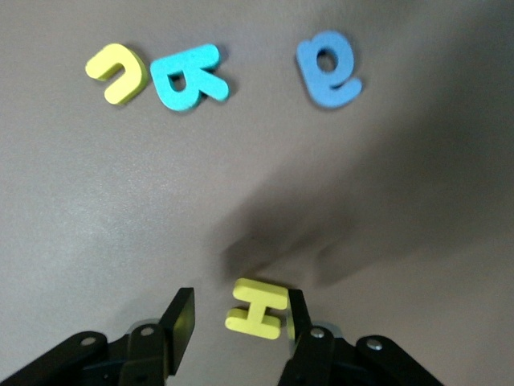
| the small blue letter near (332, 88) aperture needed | 0.9 inches |
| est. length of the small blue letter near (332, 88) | 1.3 inches |
